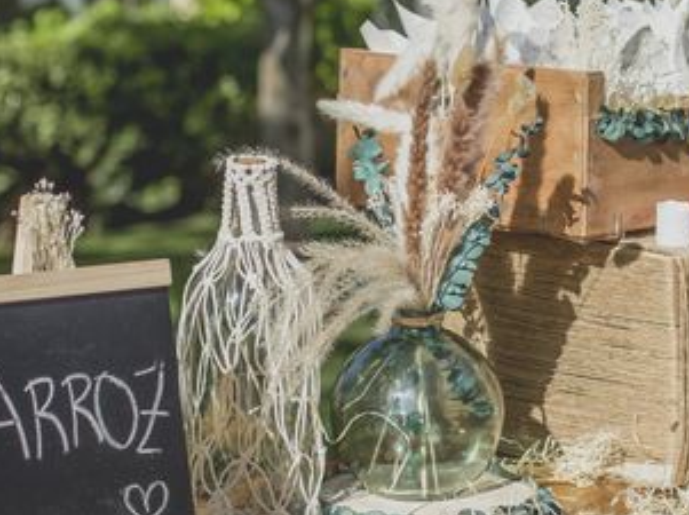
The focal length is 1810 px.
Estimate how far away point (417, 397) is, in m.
1.985
